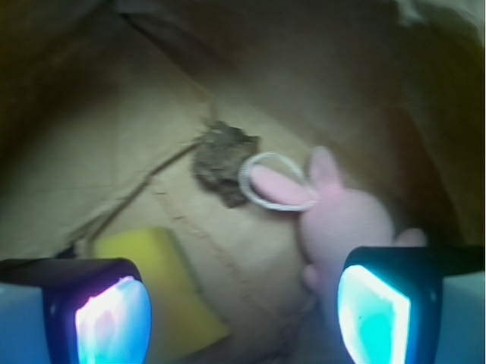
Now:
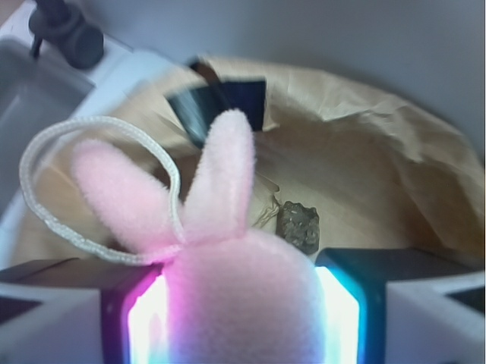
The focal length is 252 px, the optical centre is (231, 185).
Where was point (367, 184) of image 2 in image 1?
[350, 112]
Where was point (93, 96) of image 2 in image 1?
out of view
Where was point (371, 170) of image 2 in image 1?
[354, 83]
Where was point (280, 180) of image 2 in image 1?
[223, 96]
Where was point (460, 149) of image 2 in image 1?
out of view
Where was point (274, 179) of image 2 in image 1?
[215, 93]
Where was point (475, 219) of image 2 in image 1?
out of view
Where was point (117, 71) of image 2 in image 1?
out of view
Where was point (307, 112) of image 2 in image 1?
out of view
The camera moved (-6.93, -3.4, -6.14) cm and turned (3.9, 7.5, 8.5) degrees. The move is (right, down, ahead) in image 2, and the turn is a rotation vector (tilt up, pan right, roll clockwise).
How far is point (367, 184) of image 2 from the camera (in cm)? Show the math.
Match in image 1: (350, 112)
Lens distortion: small
Without the rotation = (350, 112) rotated by (-3.9, -7.5, -8.5) degrees = (300, 120)
Shift in x = 300 - 367 = -67 px
Pixels from centre = 300 - 231 = 69 px
Depth = (focal length * move right - pixels from centre * move ahead) / shift = (252 * (-6.93) - 69 * (-6.14)) / (-67) = (-1746.36 - (-423.66)) / (-67) = -1322.7 / (-67) = 19.7 cm
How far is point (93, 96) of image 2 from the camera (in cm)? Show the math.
Match in image 1: out of view, so can't triangulate
Depth ≈ 21.4 cm
